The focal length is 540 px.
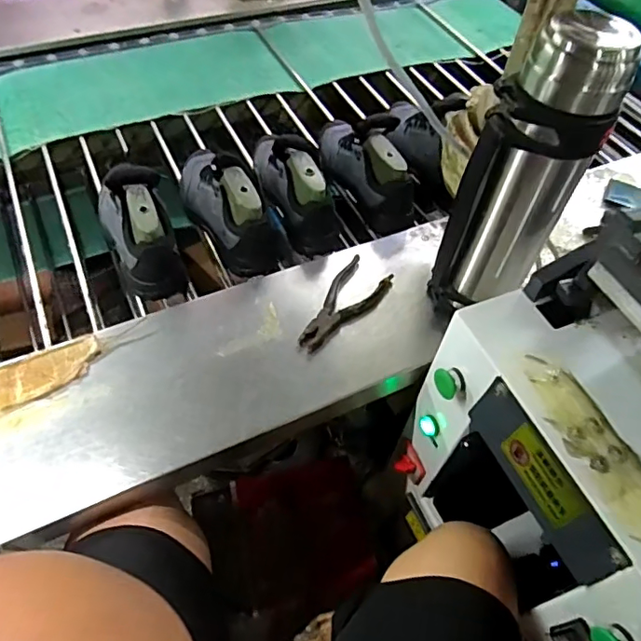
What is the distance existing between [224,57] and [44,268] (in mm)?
698

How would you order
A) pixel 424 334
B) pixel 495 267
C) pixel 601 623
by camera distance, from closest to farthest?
1. pixel 601 623
2. pixel 495 267
3. pixel 424 334

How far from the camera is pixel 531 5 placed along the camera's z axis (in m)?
0.621

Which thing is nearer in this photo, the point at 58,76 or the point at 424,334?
the point at 424,334

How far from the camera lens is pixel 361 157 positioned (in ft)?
3.092

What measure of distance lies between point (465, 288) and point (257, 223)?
12.98 inches

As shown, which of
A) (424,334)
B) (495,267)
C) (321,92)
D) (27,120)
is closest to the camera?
(495,267)

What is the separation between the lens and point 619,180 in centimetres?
105.9

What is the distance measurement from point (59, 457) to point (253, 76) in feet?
3.244

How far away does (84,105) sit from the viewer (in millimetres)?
1185

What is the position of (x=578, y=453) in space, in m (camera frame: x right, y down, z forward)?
(0.259, 0.133, 0.539)

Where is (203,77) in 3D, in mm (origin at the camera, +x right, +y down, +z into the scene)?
(-274, -569, 1259)

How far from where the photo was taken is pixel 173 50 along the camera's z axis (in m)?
1.332

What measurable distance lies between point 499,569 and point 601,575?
16.2 cm

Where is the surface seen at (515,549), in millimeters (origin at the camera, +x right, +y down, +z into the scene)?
(318, 372, 874)

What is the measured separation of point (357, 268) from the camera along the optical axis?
878mm

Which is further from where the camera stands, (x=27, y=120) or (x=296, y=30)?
(x=296, y=30)

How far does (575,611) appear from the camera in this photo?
59.1 cm

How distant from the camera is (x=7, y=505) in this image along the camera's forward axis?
626 millimetres

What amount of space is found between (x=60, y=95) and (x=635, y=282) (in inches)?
48.31

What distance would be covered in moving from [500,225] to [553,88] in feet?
0.601

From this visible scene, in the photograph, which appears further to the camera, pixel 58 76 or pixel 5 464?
pixel 58 76

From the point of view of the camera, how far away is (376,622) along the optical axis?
1.862 ft
